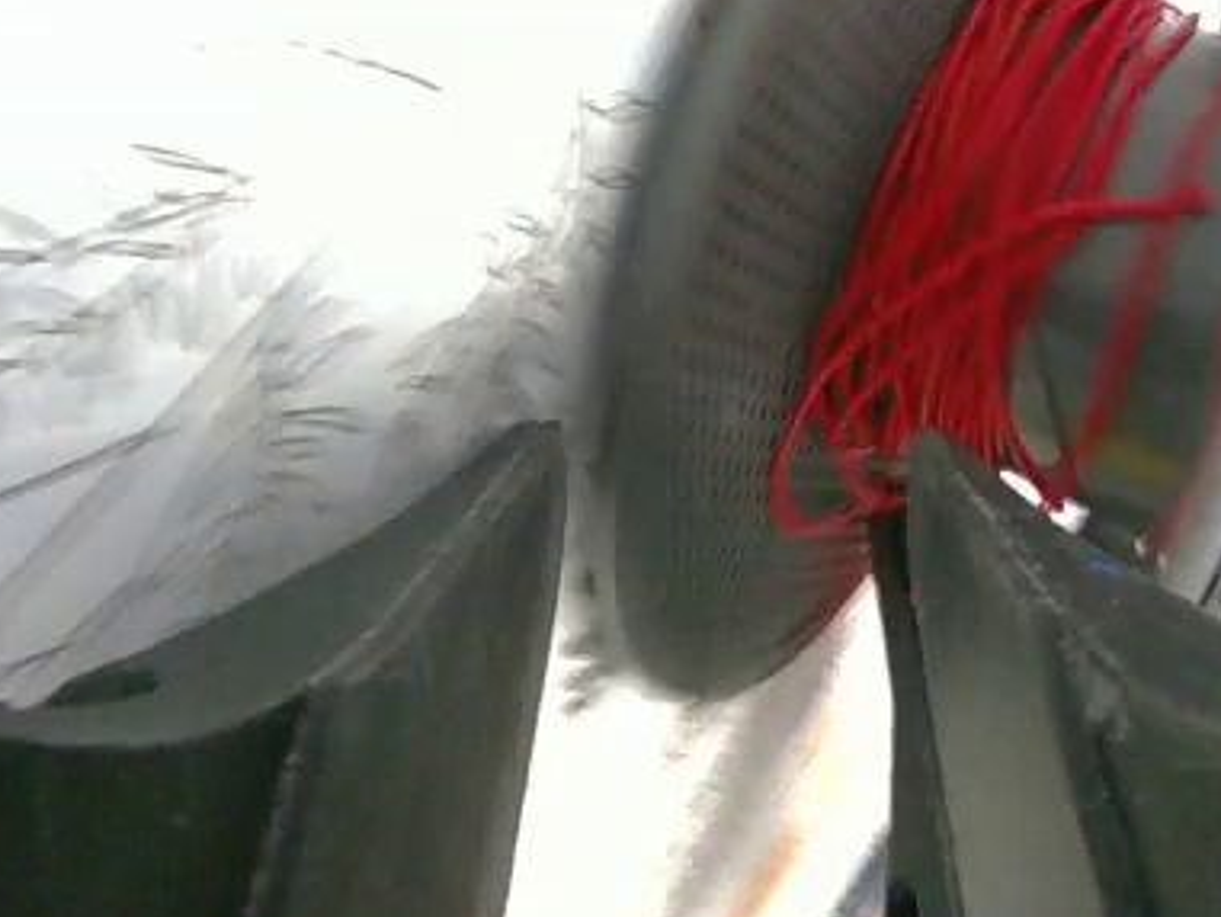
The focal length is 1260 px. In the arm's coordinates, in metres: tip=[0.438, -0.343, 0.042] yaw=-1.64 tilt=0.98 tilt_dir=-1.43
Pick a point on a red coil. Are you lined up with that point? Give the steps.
Red coil: at (1001, 171)
Where the gripper would land, going straight down: (618, 396)
Offset right in the image ≈ 0.059 m
Offset up in the image ≈ 0.009 m
Image right, in the arm's axes = (cos(yaw), sin(yaw)) = (cos(-1.64), sin(-1.64)) = (-0.069, -0.998)
Image up, in the arm's axes = (-sin(yaw), cos(yaw)) = (0.998, -0.069)
Move = offset right × image right + offset up × image up = 0.059 × (-0.069, -0.998) + 0.009 × (0.998, -0.069) = (0.005, -0.060) m
New position = tip + move = (0.438, -0.343) + (0.005, -0.060) = (0.443, -0.403) m
Distance to move = √(0.005² + (-0.060)²) = 0.060 m
Lined up (within 0.02 m)? 0.060 ≥ 0.02, so no
